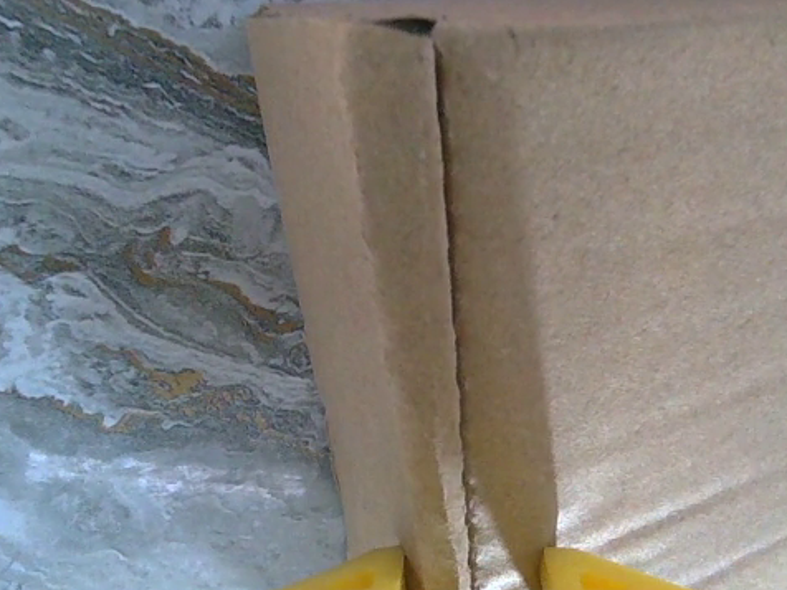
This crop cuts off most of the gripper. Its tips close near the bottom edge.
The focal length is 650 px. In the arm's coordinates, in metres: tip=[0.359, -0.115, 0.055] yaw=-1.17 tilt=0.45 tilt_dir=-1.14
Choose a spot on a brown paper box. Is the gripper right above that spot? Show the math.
Brown paper box: pixel (637, 250)
Going straight down, the gripper lands at: (471, 585)
Offset right in the image ≈ 0.025 m
Offset up in the image ≈ 0.046 m
Image right, in the arm's axes = (cos(yaw), sin(yaw)) = (cos(-1.17), sin(-1.17)) = (0.390, -0.921)
Image up, in the arm's axes = (-sin(yaw), cos(yaw)) = (0.921, 0.390)
Move = offset right * image right + offset up * image up = 0.025 * (0.390, -0.921) + 0.046 * (0.921, 0.390) = (0.052, -0.005) m
Target = tip + move = (0.359, -0.115) + (0.052, -0.005) = (0.411, -0.120) m
Length of the move = sqrt(0.052^2 + (-0.005)^2) = 0.052 m
Lined up (within 0.02 m)? 0.052 >= 0.02, so no
